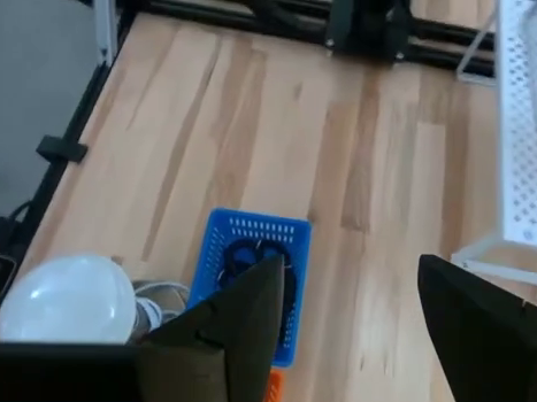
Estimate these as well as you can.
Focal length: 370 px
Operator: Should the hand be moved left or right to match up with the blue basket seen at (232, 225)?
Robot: Left
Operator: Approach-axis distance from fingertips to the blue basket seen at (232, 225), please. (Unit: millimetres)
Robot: Roughly 308 mm
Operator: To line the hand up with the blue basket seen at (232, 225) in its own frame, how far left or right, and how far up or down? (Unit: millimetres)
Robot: 111 mm to the left, 120 mm down
